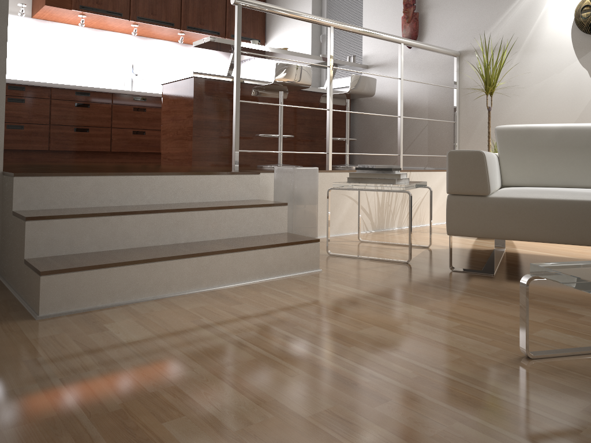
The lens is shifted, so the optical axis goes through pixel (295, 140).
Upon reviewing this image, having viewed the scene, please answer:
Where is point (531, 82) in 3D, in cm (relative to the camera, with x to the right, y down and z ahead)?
(184, -45, 395)

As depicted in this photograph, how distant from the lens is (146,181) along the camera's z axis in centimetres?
238

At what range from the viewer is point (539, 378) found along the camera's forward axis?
4.04 feet

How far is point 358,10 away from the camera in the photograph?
5.65 meters

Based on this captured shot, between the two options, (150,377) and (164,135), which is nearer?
(150,377)

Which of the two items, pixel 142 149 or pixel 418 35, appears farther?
pixel 142 149

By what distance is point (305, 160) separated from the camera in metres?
4.98

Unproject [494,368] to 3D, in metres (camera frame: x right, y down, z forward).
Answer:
(0.51, 0.58, 1.29)

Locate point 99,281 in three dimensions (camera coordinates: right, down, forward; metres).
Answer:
(-0.68, 0.49, 1.74)

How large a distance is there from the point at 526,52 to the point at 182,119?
113 inches

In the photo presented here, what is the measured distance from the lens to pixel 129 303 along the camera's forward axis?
1.80m

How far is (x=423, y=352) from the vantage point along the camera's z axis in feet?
4.55

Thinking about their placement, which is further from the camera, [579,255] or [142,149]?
[142,149]

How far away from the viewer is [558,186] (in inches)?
104

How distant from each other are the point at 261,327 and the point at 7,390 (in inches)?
27.4

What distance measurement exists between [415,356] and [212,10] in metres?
5.56

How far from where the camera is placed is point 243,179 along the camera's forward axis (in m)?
2.71

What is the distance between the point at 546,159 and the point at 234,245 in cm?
171

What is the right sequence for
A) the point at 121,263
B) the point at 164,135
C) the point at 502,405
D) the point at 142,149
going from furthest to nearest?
the point at 142,149 > the point at 164,135 > the point at 121,263 > the point at 502,405

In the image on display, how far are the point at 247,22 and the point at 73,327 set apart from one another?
18.0ft

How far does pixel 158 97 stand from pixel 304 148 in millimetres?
1951

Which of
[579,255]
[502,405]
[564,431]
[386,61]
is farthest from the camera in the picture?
[386,61]

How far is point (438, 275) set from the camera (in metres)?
2.32
